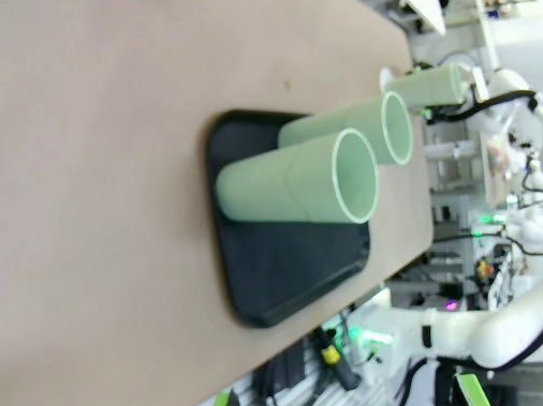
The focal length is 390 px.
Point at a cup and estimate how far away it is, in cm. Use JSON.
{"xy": [322, 179], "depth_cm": 32.5}
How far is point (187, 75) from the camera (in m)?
0.38
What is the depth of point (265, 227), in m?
0.48
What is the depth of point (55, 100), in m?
0.26
